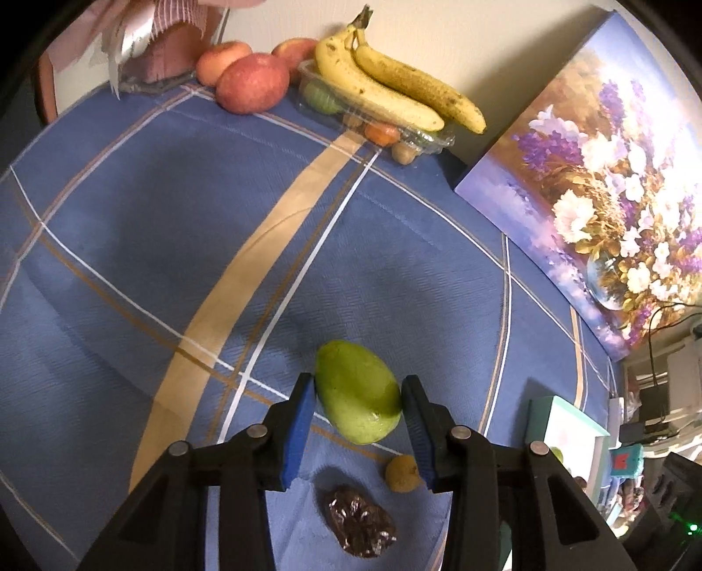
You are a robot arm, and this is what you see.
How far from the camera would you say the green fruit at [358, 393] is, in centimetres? Roughly 10.6 cm.
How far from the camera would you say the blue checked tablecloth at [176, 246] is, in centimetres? Roughly 14.8 cm.
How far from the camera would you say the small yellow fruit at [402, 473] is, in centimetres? Roughly 14.5 cm.
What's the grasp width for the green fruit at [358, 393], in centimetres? Roughly 3.4 cm.
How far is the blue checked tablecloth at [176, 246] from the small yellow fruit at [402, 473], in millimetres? Roughly 209 mm.
